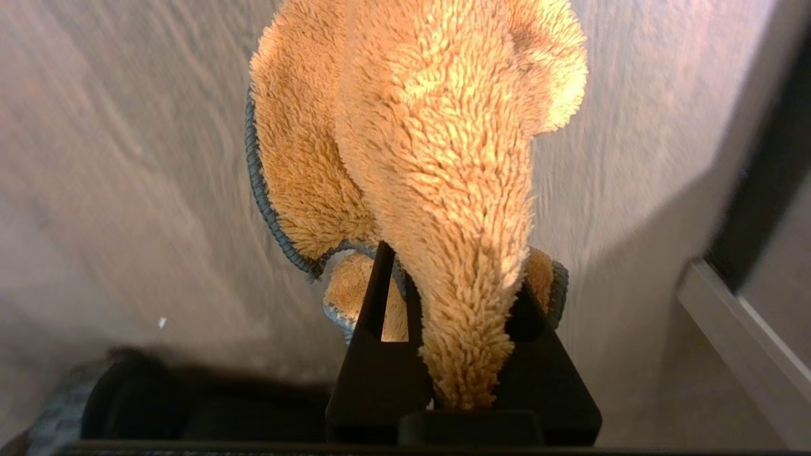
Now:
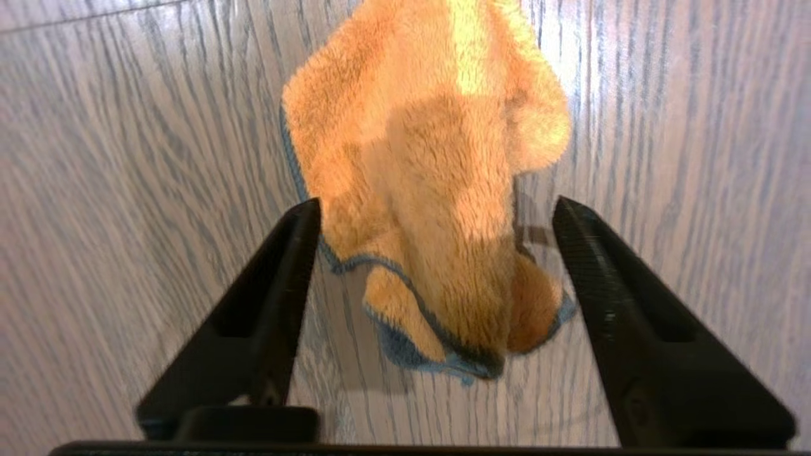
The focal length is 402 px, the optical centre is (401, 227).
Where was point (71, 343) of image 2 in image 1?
[103, 110]
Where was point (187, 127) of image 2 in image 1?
out of view
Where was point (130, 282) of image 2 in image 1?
[137, 55]
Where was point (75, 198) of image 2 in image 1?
out of view
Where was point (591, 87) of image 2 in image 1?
out of view
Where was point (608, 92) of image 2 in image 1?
out of view
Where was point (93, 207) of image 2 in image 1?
out of view
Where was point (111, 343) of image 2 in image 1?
[132, 108]
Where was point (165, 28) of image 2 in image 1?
out of view
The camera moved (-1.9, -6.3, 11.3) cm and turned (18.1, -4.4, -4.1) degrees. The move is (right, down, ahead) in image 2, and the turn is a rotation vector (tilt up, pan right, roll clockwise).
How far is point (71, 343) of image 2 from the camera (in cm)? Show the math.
Match in image 1: (103, 110)
Lens distortion: small
With the camera's turn undone = (103, 110) rotated by (-18.1, 4.4, 4.1) degrees = (164, 225)
Shift in y = 225 − 343 = -118 px
Pixels from centre = 225 − 227 = -2 px
Depth = (focal length × move down − pixels from centre × move ahead) / shift = (402 × (-6.3) − (-2) × 11.3) / (-118) = (-2532.6 − (-22.6)) / (-118) = -2510 / (-118) = 21.3 cm
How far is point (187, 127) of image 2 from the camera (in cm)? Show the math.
Match in image 1: out of view, so can't triangulate
Depth by eye ≈ 16.4 cm
